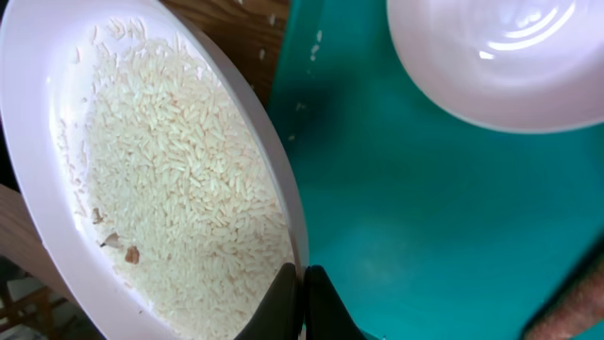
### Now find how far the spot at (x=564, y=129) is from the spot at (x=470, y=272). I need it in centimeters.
11.2 cm

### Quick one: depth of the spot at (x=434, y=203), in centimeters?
19.7 cm

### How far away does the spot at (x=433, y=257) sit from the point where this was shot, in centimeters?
20.7 cm

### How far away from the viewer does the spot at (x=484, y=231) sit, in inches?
7.5 in

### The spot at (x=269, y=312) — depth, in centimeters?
6.4 cm

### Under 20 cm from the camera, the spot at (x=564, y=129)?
yes

